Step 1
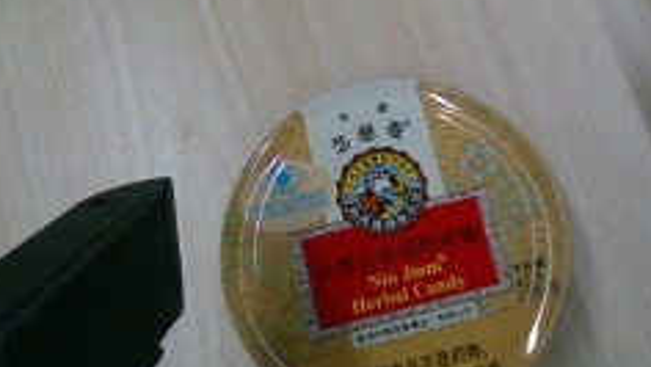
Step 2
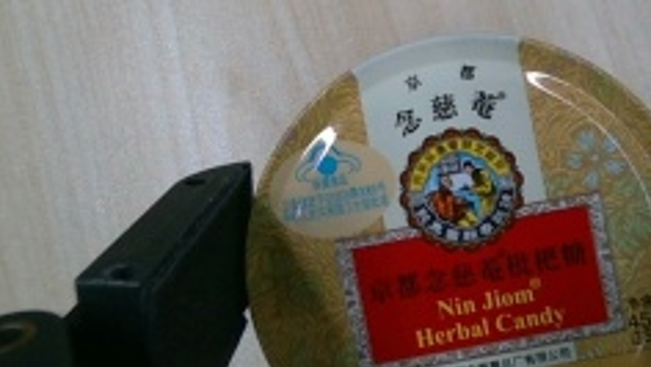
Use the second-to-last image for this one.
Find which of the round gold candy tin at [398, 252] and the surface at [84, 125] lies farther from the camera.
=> the surface at [84, 125]
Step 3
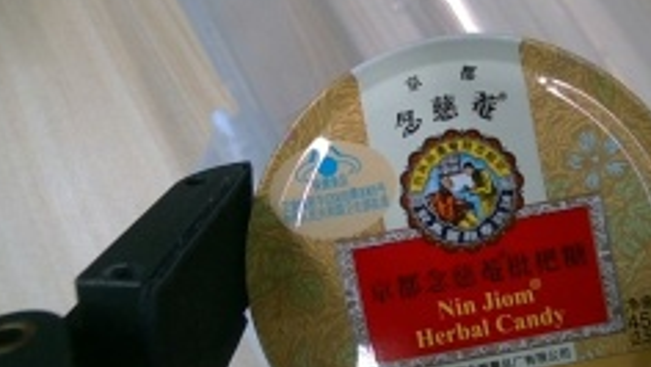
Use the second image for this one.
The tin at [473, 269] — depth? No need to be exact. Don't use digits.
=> eight centimetres
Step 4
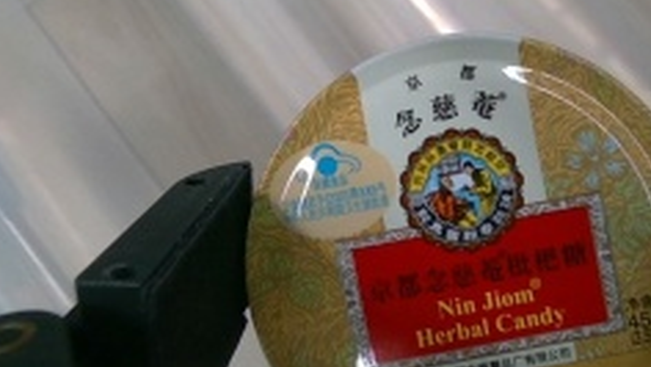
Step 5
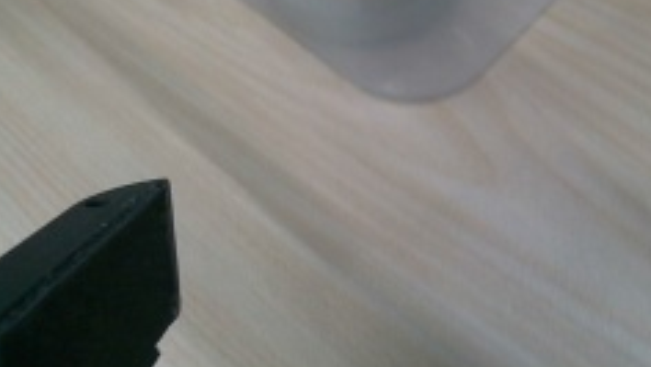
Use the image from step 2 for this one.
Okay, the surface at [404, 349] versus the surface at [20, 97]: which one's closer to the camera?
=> the surface at [404, 349]
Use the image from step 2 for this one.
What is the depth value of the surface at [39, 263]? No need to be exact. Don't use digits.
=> fourteen centimetres
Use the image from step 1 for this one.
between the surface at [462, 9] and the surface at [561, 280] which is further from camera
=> the surface at [462, 9]
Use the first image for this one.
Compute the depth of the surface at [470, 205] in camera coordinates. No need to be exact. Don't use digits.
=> twelve centimetres
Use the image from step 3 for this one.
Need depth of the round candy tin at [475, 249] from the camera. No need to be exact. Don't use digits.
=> eight centimetres
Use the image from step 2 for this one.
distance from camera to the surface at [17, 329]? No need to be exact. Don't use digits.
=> seven centimetres
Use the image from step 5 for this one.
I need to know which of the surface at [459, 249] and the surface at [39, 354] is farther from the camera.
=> the surface at [459, 249]
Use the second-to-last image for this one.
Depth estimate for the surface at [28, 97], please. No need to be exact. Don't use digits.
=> twenty-one centimetres
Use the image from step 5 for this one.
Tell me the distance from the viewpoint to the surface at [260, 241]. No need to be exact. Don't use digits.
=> seventeen centimetres
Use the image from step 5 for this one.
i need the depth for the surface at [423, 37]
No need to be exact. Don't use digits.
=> nineteen centimetres
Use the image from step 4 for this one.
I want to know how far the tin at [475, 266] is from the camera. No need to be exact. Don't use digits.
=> eight centimetres
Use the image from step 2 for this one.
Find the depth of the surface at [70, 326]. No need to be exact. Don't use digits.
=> seven centimetres
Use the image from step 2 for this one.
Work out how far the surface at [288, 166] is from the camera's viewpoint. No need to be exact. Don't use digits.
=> eight centimetres
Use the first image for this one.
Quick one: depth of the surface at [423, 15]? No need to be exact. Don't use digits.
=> fifteen centimetres
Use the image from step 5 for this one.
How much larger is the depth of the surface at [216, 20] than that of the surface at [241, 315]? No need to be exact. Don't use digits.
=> four centimetres
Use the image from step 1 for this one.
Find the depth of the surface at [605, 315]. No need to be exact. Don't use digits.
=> thirteen centimetres
